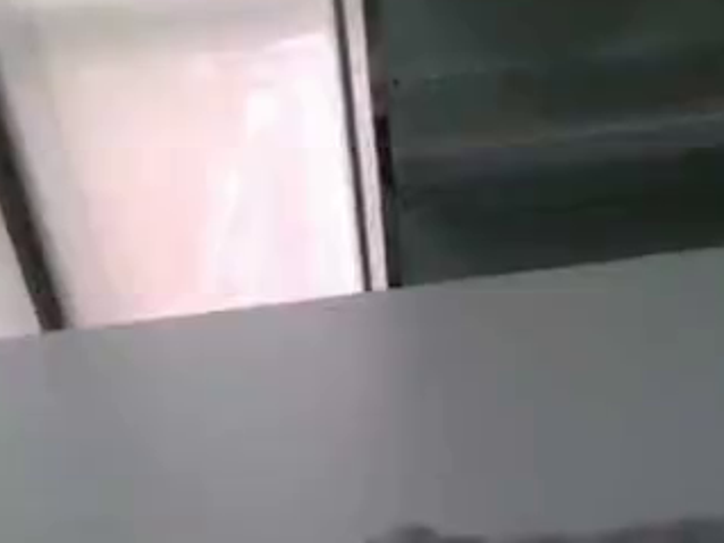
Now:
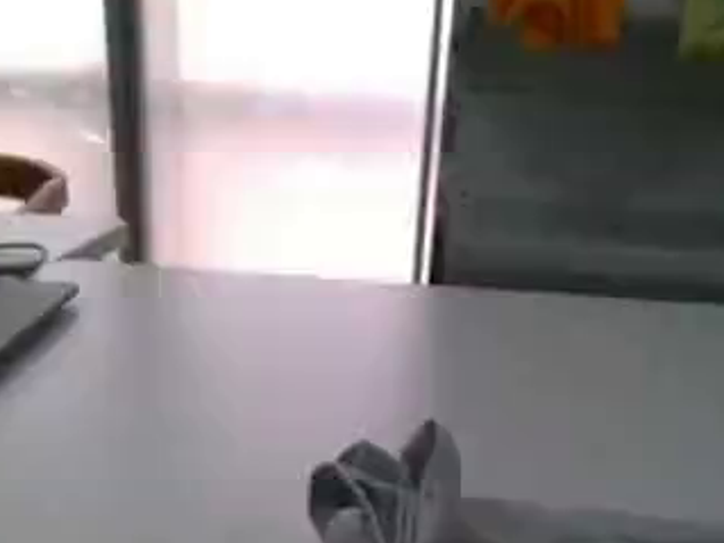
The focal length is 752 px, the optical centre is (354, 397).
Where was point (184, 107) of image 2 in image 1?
[39, 33]
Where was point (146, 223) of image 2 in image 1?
[29, 185]
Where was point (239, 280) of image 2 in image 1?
[123, 347]
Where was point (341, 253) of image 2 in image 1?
[265, 175]
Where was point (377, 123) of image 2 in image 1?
[274, 9]
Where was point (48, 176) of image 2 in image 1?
out of view
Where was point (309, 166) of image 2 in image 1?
[205, 79]
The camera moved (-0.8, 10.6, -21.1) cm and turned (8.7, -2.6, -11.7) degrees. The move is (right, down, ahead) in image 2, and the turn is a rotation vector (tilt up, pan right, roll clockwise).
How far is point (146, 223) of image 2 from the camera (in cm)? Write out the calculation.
Match in image 1: (29, 185)
Lens distortion: small
With the camera's turn undone = (29, 185) rotated by (-8.7, 2.6, 11.7) degrees = (115, 252)
Disparity in x = 115 − 146 = -31 px
Pixels from centre = 115 − 354 = -239 px
Depth = (focal length × move right − pixels from centre × move ahead) ÷ disparity = (752 × (-0.8) − (-239) × (-21.1)) ÷ (-31) = (-601.6 − 5042.9) ÷ (-31) = -5644.5 ÷ (-31) = 182.1 cm
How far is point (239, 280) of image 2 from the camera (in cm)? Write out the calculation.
Match in image 1: (123, 347)
Lens distortion: small
With the camera's turn undone = (123, 347) rotated by (-8.7, 2.6, 11.7) degrees = (163, 419)
Disparity in y = 419 − 280 = 139 px
Pixels from centre = 419 − 397 = 22 px
Depth = (focal length × move down − pixels from centre × move ahead) ÷ disparity = (752 × 10.6 − 22 × (-21.1)) ÷ 139 = (7971.2 − (-464.2)) ÷ 139 = 8435.4 ÷ 139 = 60.7 cm
